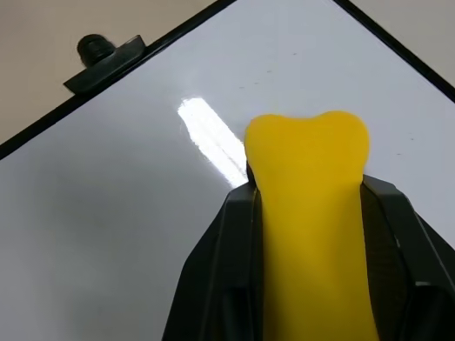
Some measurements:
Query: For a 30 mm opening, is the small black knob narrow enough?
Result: Yes
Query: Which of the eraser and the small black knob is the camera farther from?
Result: small black knob
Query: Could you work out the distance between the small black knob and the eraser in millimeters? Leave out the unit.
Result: 102
